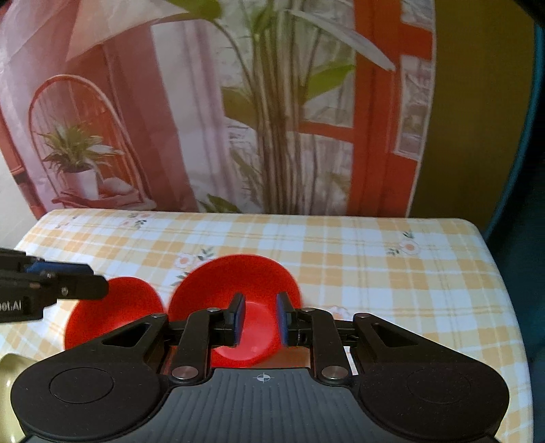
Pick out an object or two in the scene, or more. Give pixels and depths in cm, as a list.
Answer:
- table (392, 273): 27.1 cm

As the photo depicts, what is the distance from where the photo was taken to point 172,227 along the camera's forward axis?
1.267 ft

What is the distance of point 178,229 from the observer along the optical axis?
380 millimetres

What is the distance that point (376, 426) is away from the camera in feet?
0.12

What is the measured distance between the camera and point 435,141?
289 millimetres

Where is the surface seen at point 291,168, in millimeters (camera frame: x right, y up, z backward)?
(49, 110, -390)

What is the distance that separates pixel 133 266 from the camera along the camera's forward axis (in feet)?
1.07

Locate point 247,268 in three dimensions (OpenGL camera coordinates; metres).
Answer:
(-0.013, -0.030, -0.252)

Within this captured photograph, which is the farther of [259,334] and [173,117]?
[173,117]

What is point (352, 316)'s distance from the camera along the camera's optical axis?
0.24 metres

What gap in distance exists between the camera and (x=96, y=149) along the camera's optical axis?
0.45 metres

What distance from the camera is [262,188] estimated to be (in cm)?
43.3

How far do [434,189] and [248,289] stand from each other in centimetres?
33.2

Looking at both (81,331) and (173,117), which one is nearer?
(81,331)

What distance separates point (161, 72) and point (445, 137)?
0.44 meters

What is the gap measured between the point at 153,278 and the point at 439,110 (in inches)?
17.87

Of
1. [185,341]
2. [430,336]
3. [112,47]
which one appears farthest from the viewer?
[112,47]

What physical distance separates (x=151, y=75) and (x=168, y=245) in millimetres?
276
